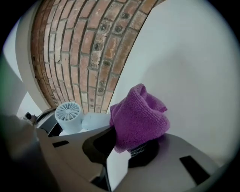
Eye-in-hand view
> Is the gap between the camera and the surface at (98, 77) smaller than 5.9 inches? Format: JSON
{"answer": false}
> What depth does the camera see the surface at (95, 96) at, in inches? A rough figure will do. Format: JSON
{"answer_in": 16}
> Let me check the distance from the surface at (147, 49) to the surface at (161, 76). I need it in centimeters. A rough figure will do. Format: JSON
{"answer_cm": 11}
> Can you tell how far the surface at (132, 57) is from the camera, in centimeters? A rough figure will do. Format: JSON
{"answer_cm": 21}
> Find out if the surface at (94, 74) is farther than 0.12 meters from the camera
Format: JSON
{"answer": true}
